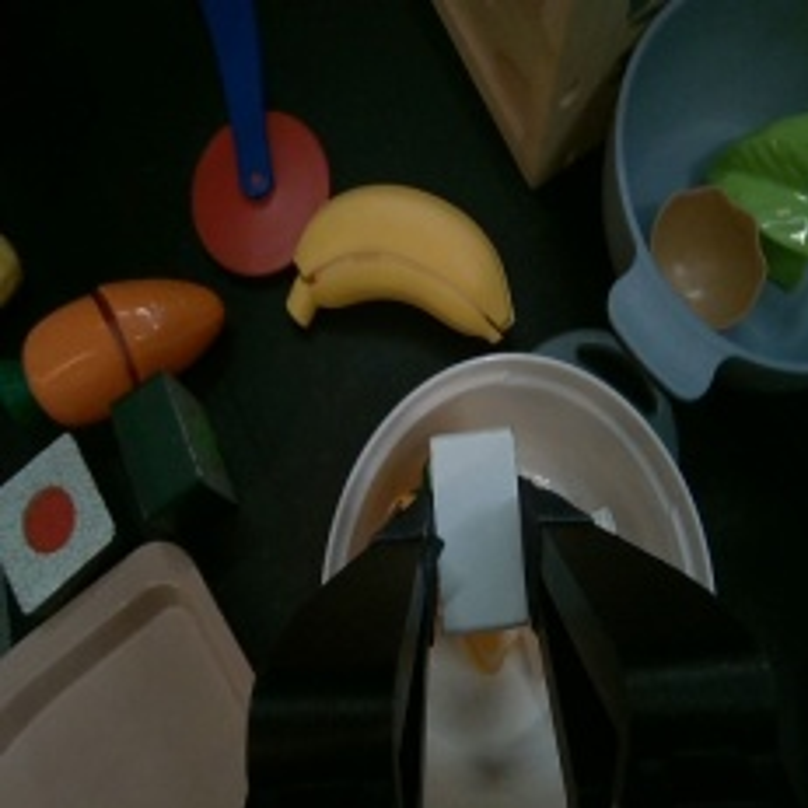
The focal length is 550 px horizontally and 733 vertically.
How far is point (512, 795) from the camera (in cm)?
18.6
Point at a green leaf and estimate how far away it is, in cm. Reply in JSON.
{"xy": [802, 187], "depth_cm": 22.2}
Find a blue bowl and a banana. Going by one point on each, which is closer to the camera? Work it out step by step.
Blue bowl: pixel (718, 110), depth ≈ 24.7 cm
Banana: pixel (397, 257), depth ≈ 22.3 cm
Depths: 22.3 < 24.7
Answer: banana
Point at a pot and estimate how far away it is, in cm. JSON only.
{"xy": [407, 473], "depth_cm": 19.4}
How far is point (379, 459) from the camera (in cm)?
17.8
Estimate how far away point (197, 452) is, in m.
0.20
